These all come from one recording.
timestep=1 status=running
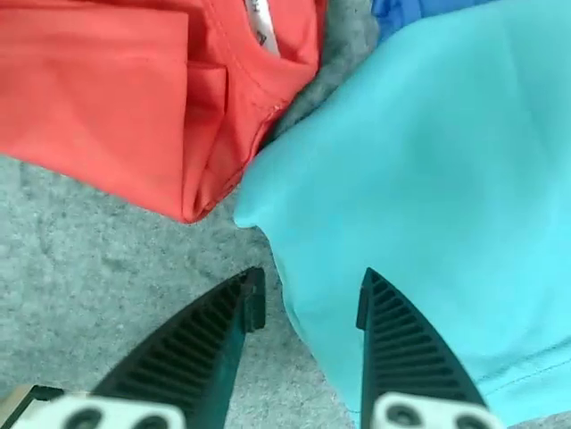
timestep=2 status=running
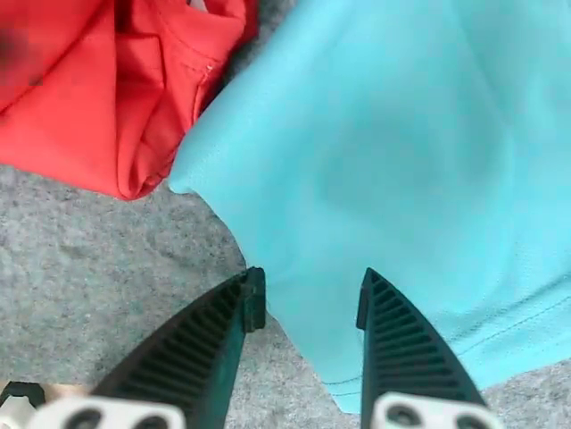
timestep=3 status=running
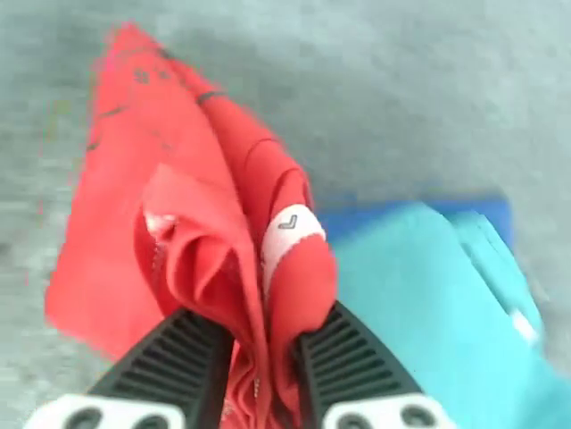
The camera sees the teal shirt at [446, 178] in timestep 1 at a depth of 6.1 in.
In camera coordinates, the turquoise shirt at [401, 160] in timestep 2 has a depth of 6.2 in.
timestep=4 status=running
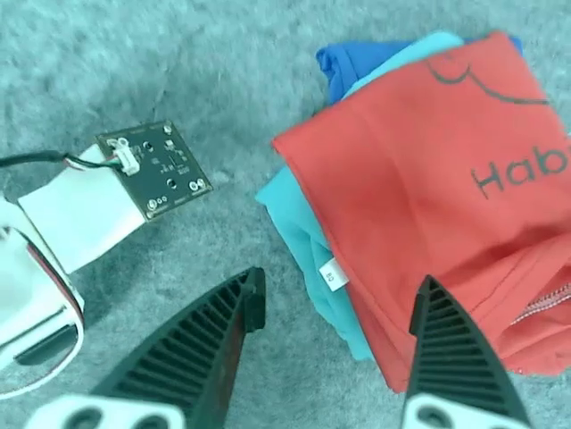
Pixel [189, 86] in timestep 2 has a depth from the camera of 6.0 in.
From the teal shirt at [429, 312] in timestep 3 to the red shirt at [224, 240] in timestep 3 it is 5.8 in.
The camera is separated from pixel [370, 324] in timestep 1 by 4.1 in.
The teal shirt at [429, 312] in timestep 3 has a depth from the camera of 8.3 in.
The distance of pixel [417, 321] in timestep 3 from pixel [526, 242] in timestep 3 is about 4.7 in.
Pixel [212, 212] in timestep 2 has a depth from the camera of 7.6 in.
